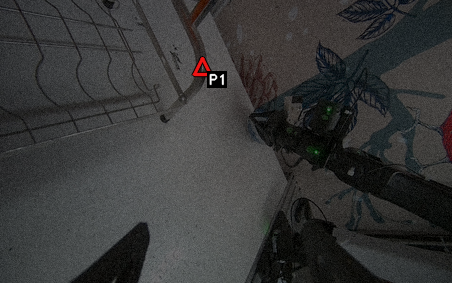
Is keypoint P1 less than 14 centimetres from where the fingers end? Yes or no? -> No
